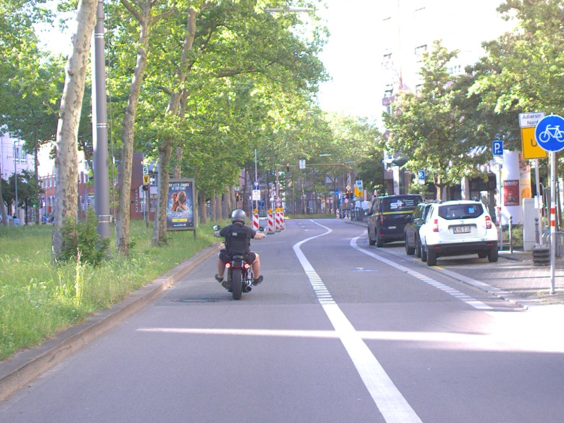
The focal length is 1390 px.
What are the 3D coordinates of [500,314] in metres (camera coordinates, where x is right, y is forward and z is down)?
(3.35, 21.29, 1.56)

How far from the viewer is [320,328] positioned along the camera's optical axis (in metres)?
18.6

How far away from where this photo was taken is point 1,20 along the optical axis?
231 ft

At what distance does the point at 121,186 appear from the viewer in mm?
31323

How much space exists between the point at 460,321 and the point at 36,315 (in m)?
6.84

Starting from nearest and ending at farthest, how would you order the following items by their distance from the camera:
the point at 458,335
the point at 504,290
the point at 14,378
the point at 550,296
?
1. the point at 14,378
2. the point at 458,335
3. the point at 550,296
4. the point at 504,290

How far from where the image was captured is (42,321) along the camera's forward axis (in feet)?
49.2

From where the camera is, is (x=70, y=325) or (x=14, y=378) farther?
(x=70, y=325)

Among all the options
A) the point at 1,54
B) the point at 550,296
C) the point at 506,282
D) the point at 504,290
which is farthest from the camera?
the point at 1,54

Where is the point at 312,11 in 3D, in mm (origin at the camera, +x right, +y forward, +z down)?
(1024, 46043, -6570)

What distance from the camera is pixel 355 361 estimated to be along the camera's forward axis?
1430 centimetres

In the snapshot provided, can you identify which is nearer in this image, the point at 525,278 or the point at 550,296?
the point at 550,296

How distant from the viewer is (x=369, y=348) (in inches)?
624

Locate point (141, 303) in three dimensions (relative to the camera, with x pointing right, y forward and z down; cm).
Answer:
(-223, 2205, 145)

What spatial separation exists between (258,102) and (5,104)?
47.8ft

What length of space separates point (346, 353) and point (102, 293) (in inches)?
234

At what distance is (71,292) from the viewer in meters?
18.7

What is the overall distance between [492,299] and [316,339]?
7771 millimetres

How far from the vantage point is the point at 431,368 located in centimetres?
1379

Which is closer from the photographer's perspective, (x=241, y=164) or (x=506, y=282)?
(x=506, y=282)

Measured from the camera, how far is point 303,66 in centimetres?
5613

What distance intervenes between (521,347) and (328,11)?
33638 mm

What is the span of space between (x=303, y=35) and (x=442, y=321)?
122 ft
